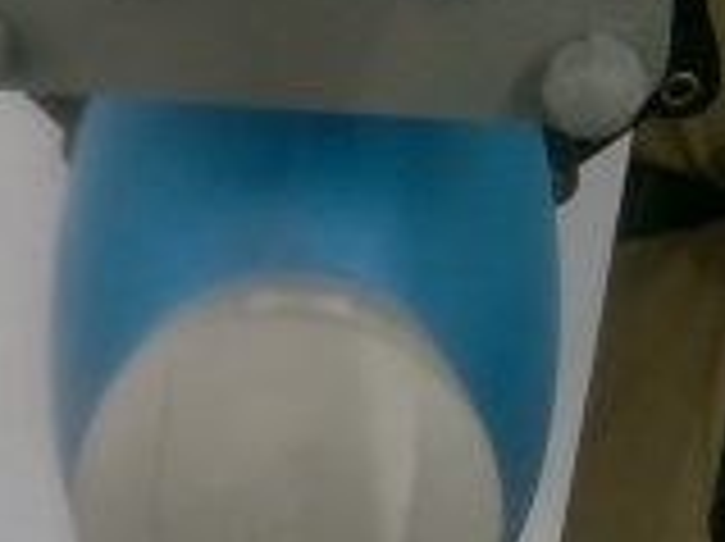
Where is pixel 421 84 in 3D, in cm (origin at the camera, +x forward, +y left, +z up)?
(8.6, -0.5, 1.6)

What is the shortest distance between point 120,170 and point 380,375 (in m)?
0.05

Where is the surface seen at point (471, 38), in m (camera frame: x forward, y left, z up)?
(0.084, -0.009, 0.019)

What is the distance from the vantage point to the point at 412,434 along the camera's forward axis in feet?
0.31

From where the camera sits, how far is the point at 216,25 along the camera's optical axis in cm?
8.3

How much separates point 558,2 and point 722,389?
40.4 cm

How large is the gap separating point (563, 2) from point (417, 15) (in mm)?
11

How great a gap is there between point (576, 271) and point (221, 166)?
0.24 meters

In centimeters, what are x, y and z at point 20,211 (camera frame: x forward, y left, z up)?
(31.0, 11.1, 2.0)

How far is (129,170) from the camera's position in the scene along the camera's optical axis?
0.388 ft

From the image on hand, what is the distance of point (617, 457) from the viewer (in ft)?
1.53

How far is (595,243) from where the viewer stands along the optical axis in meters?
0.34

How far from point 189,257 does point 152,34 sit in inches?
1.23

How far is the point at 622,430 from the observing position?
1.536ft

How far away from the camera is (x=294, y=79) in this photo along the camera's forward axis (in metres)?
0.09

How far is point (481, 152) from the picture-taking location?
126 millimetres

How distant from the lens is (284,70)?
8.6 centimetres
